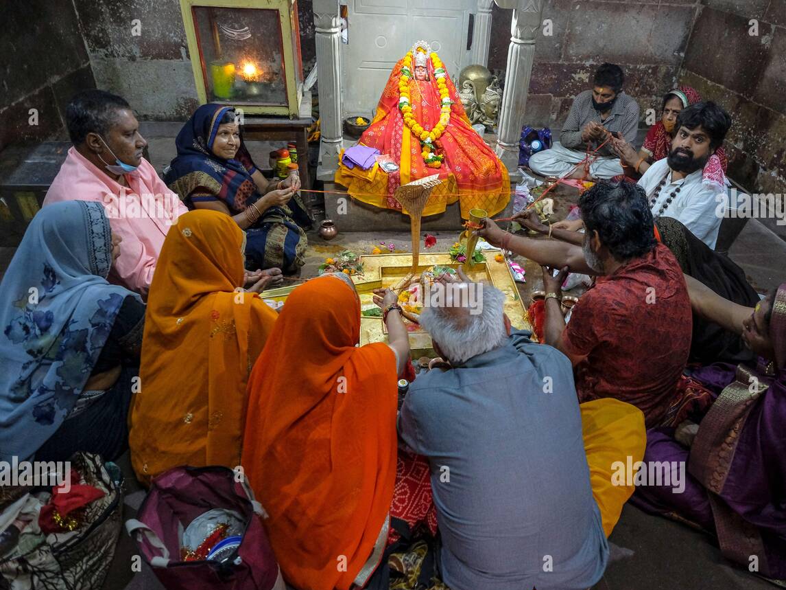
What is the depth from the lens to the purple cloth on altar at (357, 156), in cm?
491.8
